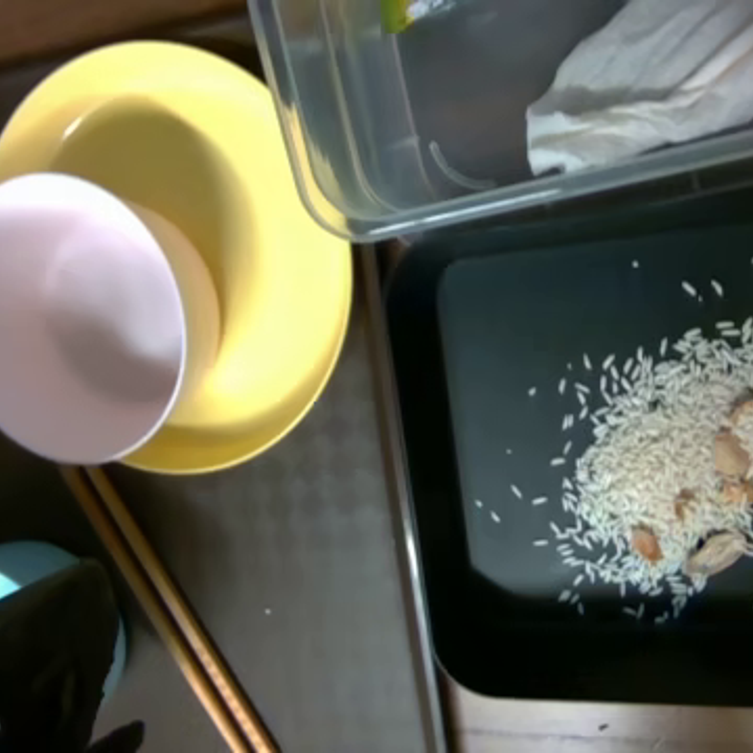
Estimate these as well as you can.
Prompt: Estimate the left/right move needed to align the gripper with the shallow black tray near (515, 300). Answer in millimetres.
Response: 29 mm to the right.

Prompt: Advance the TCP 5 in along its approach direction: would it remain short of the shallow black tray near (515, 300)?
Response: Yes.

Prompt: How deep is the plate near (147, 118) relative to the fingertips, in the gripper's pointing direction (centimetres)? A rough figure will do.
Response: Approx. 25 cm.

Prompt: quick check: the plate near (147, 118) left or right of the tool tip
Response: Left.

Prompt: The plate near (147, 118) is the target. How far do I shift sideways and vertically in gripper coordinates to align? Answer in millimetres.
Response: 134 mm to the left / 50 mm up.

